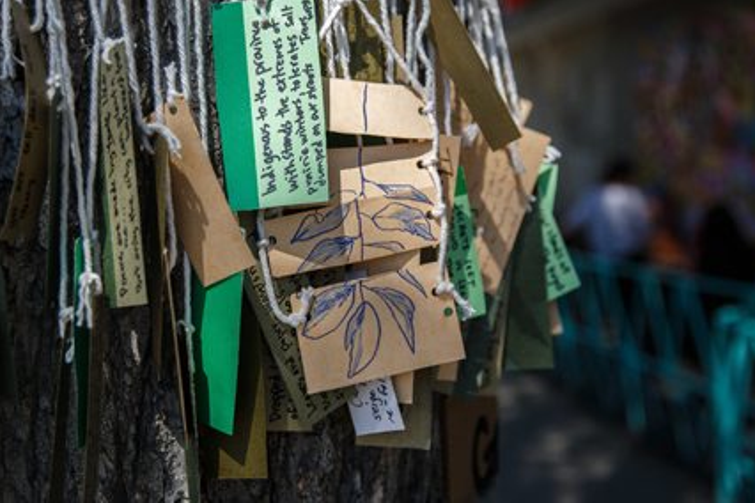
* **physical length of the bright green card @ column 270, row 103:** 107 mm
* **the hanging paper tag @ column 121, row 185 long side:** 133 mm
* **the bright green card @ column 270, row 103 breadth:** 54 mm
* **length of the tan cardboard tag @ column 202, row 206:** 96 mm
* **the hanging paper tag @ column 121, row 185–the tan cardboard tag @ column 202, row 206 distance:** 44 mm
